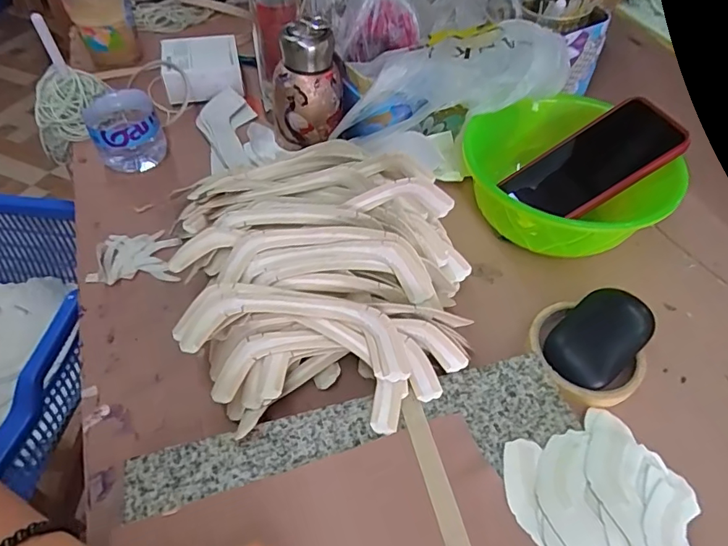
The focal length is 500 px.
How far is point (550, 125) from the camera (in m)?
0.419
